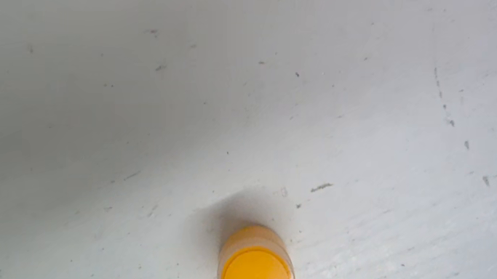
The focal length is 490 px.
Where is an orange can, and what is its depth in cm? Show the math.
Pixel: (254, 275)
Edges: (217, 274), (293, 274)
Apparent span = 293 - 217 = 76 px
Actual span: about 3.2 cm
Depth = focal length * actual span / apparent span = 490 * 3.2 / 76 = 20.6 cm
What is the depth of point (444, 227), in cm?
23.5
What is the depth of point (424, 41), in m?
0.23
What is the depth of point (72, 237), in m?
0.24
